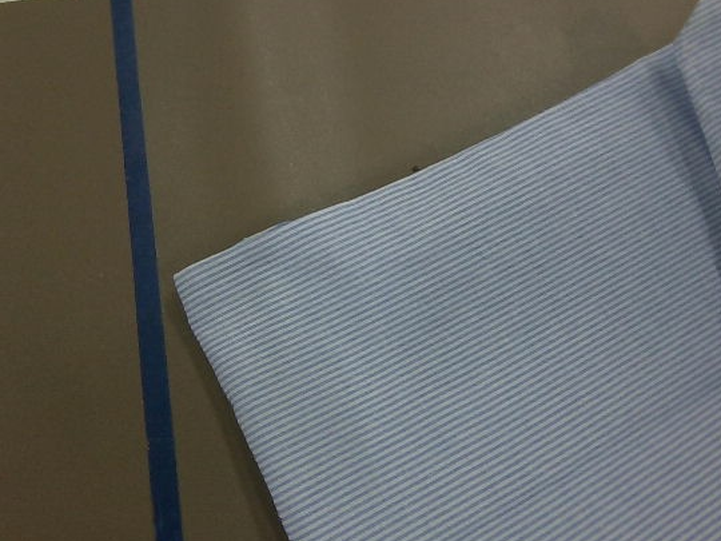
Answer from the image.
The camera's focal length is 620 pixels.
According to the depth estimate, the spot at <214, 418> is 9.5 inches from the camera.
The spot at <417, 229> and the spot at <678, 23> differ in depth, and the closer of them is the spot at <417, 229>.
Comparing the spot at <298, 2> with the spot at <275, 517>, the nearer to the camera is the spot at <275, 517>.
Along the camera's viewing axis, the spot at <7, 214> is 10.3 inches out.
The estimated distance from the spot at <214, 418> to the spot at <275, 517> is 1.7 inches.
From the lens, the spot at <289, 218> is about 10.5 inches away.
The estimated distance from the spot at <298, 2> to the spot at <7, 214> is 6.5 inches.
